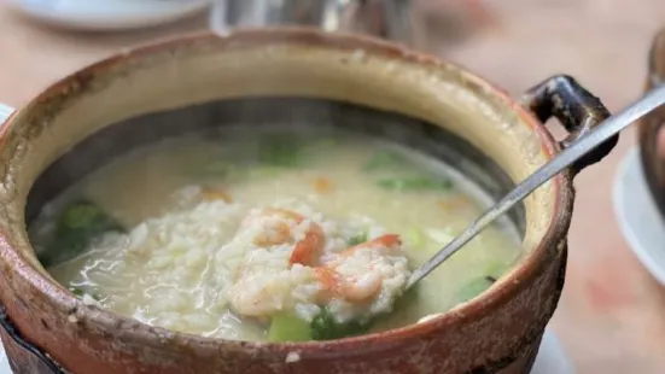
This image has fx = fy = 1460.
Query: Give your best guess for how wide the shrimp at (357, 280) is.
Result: around 1.9 cm
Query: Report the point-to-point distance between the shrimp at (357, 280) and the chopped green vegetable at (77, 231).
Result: around 12.2 cm
